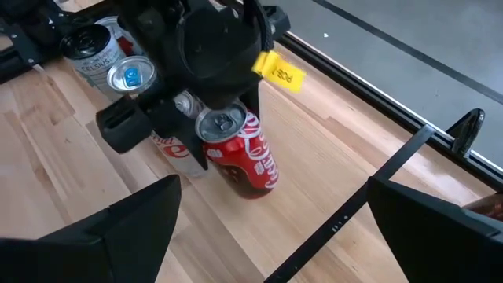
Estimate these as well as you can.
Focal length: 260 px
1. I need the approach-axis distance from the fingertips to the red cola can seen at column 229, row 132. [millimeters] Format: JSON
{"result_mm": 129}
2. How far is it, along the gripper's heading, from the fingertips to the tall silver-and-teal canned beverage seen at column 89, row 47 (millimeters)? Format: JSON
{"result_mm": 169}
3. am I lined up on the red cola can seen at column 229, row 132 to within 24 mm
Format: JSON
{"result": false}
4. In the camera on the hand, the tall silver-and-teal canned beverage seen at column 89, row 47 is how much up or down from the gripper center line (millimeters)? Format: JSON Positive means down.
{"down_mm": -55}
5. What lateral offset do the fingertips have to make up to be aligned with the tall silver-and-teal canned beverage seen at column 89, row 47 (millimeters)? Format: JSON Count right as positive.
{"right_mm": -175}
